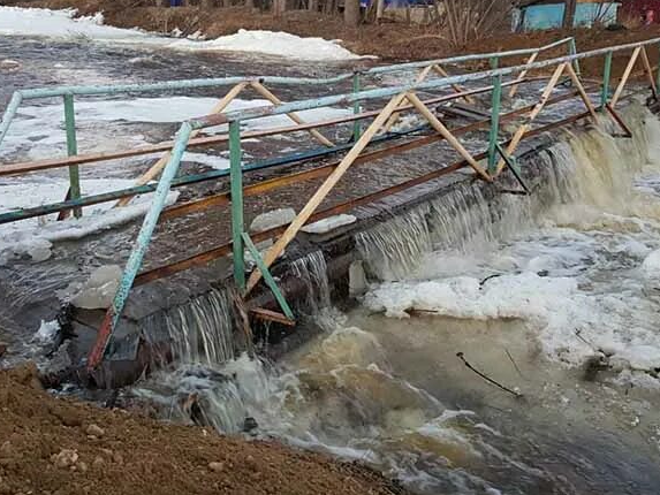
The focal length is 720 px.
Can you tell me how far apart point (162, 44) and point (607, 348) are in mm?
20775

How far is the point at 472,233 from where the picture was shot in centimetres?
688

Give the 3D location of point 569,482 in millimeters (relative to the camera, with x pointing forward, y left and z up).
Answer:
(3911, -1263, -1239)

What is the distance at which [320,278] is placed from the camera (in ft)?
17.3

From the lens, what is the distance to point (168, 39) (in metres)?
25.6

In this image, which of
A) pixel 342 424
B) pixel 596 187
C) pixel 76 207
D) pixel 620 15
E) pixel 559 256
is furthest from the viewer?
pixel 620 15

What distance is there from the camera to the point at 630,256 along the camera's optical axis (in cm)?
709

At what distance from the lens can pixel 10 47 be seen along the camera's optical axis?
21.1 m

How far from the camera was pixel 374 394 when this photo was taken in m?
4.55

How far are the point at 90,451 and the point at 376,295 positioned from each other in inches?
127

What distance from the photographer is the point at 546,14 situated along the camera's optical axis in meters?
30.5

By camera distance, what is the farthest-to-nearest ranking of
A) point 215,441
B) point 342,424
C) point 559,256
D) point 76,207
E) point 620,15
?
point 620,15, point 559,256, point 76,207, point 342,424, point 215,441

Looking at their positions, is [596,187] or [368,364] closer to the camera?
[368,364]

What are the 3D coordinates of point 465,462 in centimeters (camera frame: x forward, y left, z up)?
(401, -74, -116)

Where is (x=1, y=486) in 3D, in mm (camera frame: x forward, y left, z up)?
(2259, 1016, -738)

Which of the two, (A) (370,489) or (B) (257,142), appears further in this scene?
(B) (257,142)

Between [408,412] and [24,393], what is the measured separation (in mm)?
2248

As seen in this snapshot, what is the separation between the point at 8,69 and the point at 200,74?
4399 millimetres

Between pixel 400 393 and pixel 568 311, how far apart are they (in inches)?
69.6

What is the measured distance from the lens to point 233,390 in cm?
423

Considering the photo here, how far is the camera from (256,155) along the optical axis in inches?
328

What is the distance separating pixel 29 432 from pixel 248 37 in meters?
21.2
